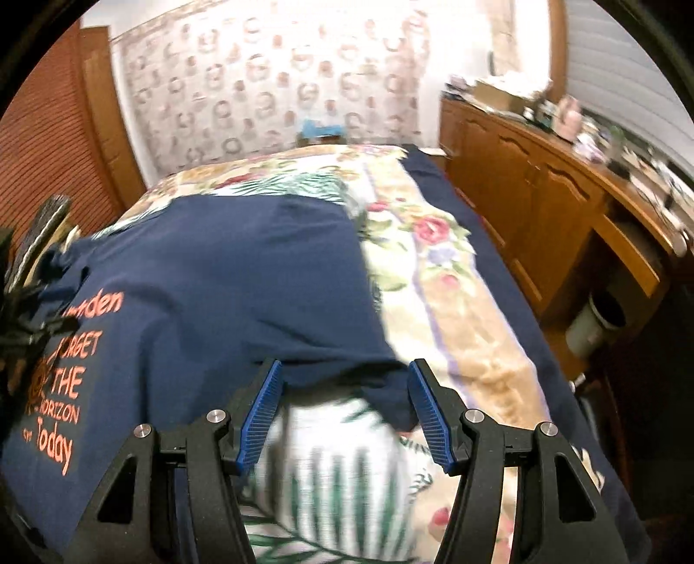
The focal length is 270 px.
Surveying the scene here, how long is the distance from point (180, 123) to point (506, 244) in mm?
2383

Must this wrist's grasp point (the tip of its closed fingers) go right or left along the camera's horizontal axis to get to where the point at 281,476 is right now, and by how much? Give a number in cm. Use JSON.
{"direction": "left", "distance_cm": 3.1}

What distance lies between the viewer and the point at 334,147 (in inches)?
47.70

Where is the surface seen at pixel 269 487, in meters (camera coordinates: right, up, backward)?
(-0.035, -0.085, -0.096)

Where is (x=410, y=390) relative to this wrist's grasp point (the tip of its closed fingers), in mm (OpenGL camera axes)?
(25, -2, 23)

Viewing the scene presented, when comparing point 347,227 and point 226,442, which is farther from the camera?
point 347,227

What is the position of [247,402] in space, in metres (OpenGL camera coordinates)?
(-0.034, -0.035, -0.083)

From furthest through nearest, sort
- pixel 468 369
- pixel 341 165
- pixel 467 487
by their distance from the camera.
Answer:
pixel 341 165 > pixel 468 369 > pixel 467 487

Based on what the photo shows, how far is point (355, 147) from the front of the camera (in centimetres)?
120.1

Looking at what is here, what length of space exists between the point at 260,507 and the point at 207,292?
0.481 feet

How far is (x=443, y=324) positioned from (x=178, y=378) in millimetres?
444

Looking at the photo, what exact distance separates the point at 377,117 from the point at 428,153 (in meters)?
0.46

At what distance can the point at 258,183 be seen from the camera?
0.32m

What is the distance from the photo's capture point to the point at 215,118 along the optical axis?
1.51 meters

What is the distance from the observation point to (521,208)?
1.02 m

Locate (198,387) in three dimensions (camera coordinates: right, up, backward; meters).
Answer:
(-0.083, -0.050, -0.129)

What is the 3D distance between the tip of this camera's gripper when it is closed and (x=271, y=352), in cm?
4.4

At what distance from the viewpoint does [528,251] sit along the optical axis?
1.03m

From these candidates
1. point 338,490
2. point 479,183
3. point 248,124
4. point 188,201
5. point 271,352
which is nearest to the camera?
point 338,490

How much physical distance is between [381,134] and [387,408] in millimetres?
2024

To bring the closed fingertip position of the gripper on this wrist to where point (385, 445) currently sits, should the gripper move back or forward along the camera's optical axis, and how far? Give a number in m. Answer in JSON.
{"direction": "back", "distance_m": 0.022}

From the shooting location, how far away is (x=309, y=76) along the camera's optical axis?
4.537 ft

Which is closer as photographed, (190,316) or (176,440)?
(176,440)

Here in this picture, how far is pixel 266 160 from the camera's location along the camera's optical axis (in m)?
1.17

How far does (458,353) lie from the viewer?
43.6cm

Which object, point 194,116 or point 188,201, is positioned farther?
point 194,116
